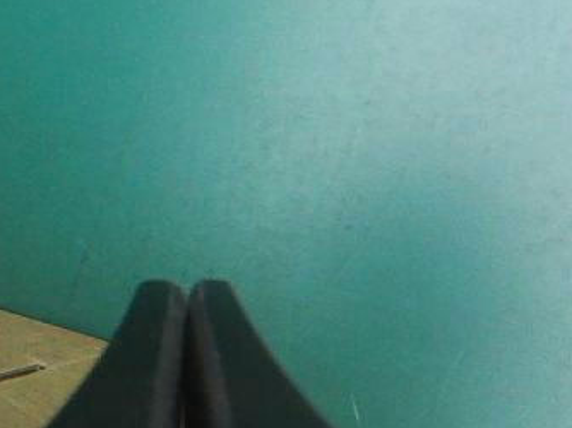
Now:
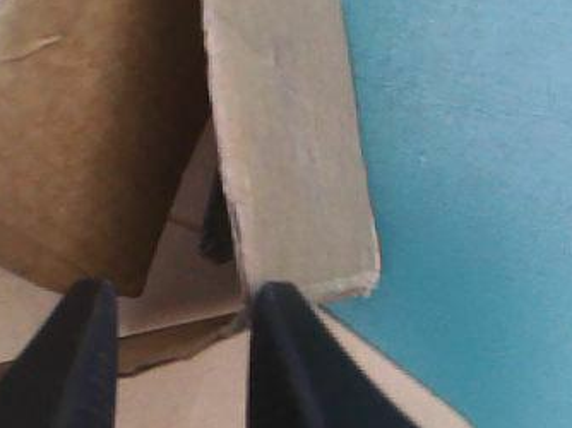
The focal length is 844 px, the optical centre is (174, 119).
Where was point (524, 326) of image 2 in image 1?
out of view
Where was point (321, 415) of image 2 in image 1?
on the gripper
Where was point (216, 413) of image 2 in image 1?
out of view
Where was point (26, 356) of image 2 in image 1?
on the gripper
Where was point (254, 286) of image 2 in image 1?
on the gripper
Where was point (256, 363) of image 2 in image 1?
on the gripper
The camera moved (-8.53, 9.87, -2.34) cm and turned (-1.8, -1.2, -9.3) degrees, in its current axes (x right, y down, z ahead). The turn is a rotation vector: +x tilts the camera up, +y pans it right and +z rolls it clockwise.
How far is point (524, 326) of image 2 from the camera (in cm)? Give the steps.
In image 1: out of view, so can't triangulate
Depth by eye: about 28.5 cm
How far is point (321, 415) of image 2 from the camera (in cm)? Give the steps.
In image 1: it moves with the camera, so can't triangulate
Depth by eye: about 8.4 cm
